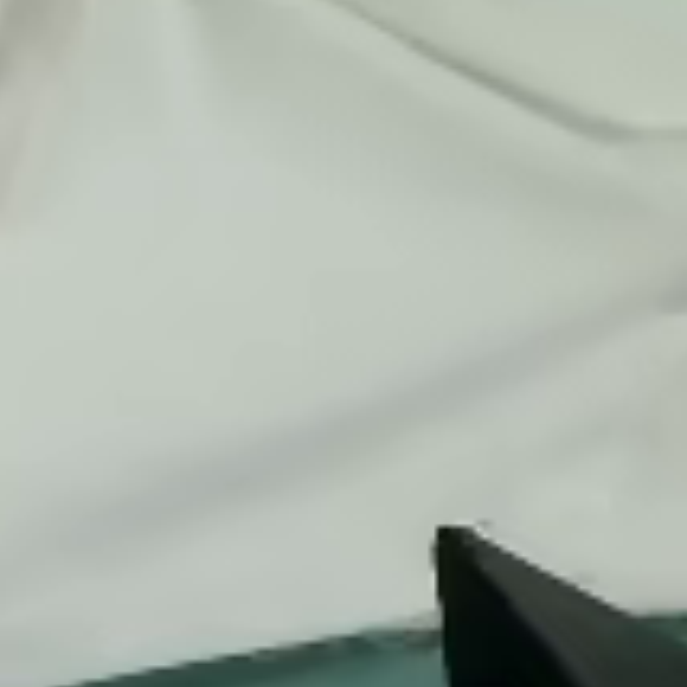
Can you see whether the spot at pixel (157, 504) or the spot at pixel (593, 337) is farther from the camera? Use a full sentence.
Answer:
Depth comparison of the spot at pixel (157, 504) and the spot at pixel (593, 337): the farther is the spot at pixel (593, 337).
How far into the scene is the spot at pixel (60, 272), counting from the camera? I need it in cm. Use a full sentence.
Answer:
The camera's distance to the spot at pixel (60, 272) comes out to 30.7 cm.
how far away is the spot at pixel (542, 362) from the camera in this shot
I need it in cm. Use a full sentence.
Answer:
The spot at pixel (542, 362) sits 38.2 cm from the camera.
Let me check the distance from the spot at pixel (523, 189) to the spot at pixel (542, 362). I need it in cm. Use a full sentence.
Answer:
The spot at pixel (523, 189) and the spot at pixel (542, 362) sit about 4.4 cm from each other.
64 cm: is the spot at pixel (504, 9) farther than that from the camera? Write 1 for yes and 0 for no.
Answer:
0
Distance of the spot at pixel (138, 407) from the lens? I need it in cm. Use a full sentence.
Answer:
The depth at the spot at pixel (138, 407) is 32.1 cm.
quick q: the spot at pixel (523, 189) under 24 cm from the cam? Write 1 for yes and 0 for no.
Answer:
0
